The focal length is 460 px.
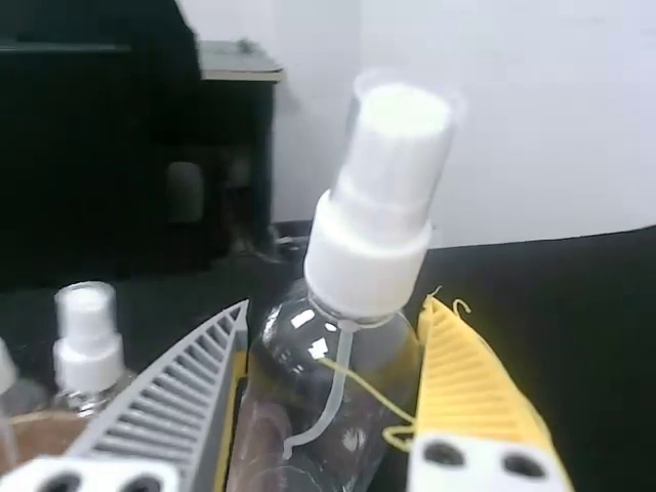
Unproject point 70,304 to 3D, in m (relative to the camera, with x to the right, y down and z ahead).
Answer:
(-0.093, 0.025, 0.176)

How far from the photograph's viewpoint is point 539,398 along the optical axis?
0.36 metres

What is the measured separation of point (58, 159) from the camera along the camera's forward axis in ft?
2.03

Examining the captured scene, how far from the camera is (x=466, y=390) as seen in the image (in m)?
0.09

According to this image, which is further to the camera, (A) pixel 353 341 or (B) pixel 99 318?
(B) pixel 99 318

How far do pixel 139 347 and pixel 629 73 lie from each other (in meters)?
0.86

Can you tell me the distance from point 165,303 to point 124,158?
1.020 ft

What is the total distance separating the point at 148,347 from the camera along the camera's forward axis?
0.38 m

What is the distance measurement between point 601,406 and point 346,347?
0.34m

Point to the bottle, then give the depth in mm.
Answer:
(342, 358), 110 mm

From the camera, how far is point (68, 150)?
61.8cm

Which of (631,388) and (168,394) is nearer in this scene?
(168,394)

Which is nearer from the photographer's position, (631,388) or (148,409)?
(148,409)

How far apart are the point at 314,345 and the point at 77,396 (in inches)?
5.30

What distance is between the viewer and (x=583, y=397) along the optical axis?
0.37 meters

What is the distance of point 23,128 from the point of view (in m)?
0.58

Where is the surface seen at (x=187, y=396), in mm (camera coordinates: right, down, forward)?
(-25, 31, 92)

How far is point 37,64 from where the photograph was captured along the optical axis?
21.81 inches
